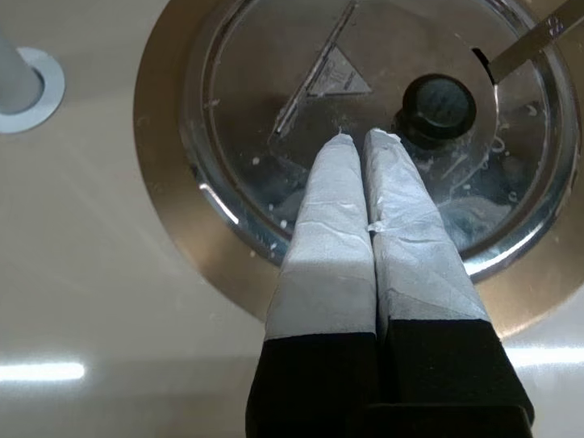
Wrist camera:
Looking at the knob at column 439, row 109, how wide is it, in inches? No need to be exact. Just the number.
2

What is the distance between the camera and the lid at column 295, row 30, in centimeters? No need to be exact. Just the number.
35

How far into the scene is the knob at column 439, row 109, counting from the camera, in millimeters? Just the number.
306

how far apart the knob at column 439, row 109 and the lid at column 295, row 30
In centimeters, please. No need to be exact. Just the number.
11

